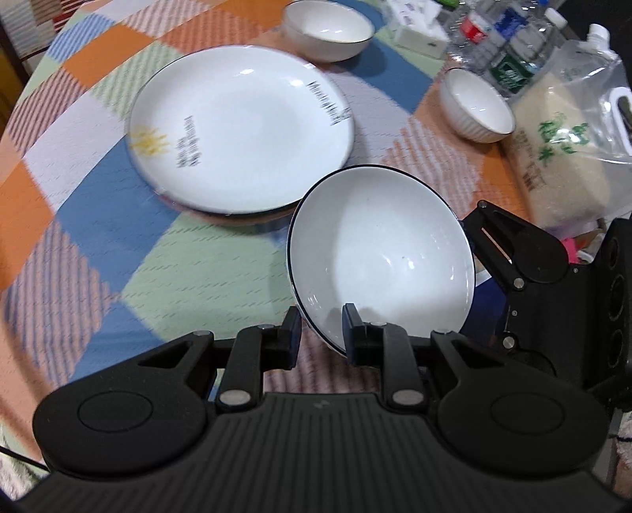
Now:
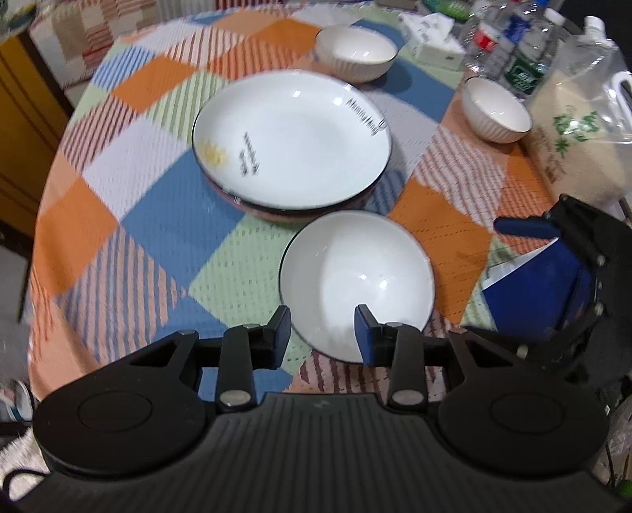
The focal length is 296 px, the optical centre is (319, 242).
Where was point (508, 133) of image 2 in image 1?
[487, 133]
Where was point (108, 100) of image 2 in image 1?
[58, 74]
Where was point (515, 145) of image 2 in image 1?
[493, 145]
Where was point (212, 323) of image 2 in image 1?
[145, 333]
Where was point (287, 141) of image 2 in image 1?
[235, 126]
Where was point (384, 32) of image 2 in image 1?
[361, 10]
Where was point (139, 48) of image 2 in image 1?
[99, 16]
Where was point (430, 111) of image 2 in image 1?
[403, 100]
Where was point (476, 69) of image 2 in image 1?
[459, 59]
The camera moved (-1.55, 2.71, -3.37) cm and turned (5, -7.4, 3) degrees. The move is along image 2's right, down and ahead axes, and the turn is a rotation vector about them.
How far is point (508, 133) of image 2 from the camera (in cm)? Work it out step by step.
Same point in image 1: (487, 133)
Lens distortion: too large to triangulate
Estimated depth ≈ 32.3 cm
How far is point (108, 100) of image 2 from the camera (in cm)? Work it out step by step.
Same point in image 1: (58, 74)
Lens distortion: too large to triangulate
Estimated depth ≈ 35.3 cm
